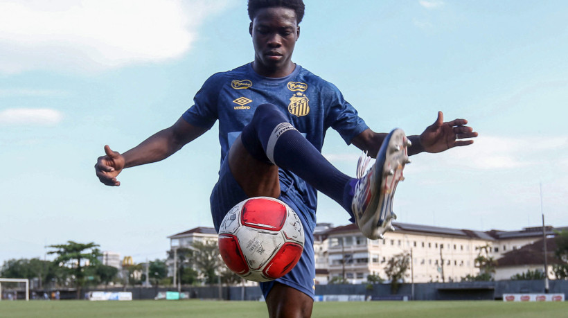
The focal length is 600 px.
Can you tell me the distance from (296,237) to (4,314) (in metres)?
16.9

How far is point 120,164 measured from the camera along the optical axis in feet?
13.9

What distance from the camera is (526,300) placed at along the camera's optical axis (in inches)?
1564

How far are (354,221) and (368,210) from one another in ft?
1.03

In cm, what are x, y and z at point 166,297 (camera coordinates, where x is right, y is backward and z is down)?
(-1290, -6594, 1523)

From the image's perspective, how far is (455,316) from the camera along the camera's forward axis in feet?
48.3

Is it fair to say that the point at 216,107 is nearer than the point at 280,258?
No

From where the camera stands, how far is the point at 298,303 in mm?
4184

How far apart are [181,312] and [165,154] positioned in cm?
1748

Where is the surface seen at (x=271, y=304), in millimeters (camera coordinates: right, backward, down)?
(-86, -4262, 1033)

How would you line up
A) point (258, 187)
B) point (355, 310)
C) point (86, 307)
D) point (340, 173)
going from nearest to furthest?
point (340, 173) < point (258, 187) < point (355, 310) < point (86, 307)

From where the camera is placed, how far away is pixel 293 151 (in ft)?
11.2

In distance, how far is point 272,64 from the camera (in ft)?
14.7

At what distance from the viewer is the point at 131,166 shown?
4520 millimetres

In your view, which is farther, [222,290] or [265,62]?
[222,290]

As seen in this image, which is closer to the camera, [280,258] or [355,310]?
[280,258]

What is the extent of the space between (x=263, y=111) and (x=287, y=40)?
93 centimetres

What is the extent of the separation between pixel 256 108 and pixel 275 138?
22.5 inches

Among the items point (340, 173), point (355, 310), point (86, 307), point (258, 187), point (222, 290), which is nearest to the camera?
point (340, 173)

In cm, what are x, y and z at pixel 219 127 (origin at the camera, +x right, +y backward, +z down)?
(-49, -460, -24)

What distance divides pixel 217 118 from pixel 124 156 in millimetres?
825

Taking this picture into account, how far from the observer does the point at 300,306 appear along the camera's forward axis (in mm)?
4184

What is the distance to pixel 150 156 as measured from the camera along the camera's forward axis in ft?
15.4
